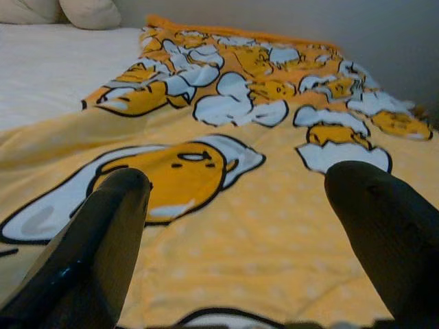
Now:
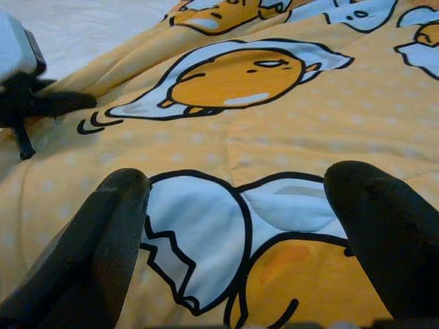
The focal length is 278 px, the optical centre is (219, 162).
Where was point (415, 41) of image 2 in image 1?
[307, 141]
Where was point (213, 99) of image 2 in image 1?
hidden
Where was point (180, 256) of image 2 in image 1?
out of view
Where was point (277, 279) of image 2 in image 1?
out of view
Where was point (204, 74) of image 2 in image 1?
hidden
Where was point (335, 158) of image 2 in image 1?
[262, 285]
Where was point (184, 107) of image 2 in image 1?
hidden
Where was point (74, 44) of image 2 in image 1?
out of view
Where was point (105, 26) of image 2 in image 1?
out of view
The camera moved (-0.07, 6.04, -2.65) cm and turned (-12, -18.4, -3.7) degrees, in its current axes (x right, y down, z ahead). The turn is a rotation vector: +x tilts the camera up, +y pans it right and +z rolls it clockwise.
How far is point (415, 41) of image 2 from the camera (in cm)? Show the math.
Same point in image 1: (307, 141)
Lens distortion: small
Corrected for the turn = (307, 141) rotated by (12, 18.4, 3.7) degrees = (431, 81)
Disparity in y = 81 - 41 = 40 px
Pixels from centre = 81 - 162 = -81 px
Depth = (focal length × move down - pixels from centre × move ahead) / disparity = (278 × 6.04 - (-81) × (-2.65)) / 40 = (1679.12 - 214.65) / 40 = 1464.47 / 40 = 36.6 cm
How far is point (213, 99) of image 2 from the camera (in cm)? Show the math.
Same point in image 1: hidden, so can't triangulate
Estimated depth ≈ 30.7 cm
